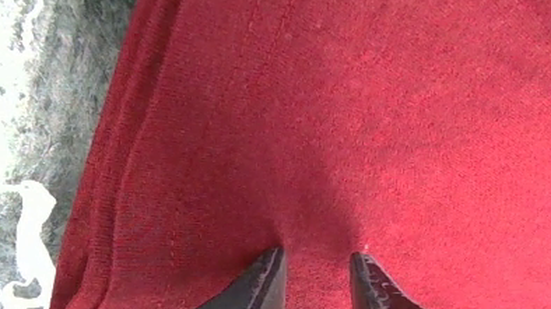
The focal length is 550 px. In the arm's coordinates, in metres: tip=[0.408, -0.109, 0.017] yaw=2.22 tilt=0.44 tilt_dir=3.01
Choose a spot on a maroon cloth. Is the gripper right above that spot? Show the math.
Maroon cloth: pixel (476, 70)
Spot straight below the gripper: (309, 257)
Gap right in the picture ≈ 0.042 m
Gap up in the picture ≈ 0.051 m
Picture right, in the arm's axes = (cos(yaw), sin(yaw)) = (cos(2.22), sin(2.22)) = (-0.605, 0.797)
Picture up, in the arm's axes = (-sin(yaw), cos(yaw)) = (-0.797, -0.605)
Move = gap right × picture right + gap up × picture up = 0.042 × (-0.605, 0.797) + 0.051 × (-0.797, -0.605) = (-0.066, 0.003) m
Target = tip + move = (0.408, -0.109) + (-0.066, 0.003) = (0.342, -0.106) m
Distance to move = √((-0.066)² + 0.003²) = 0.066 m
Lined up (within 0.02 m)? 0.066 ≥ 0.02, so no
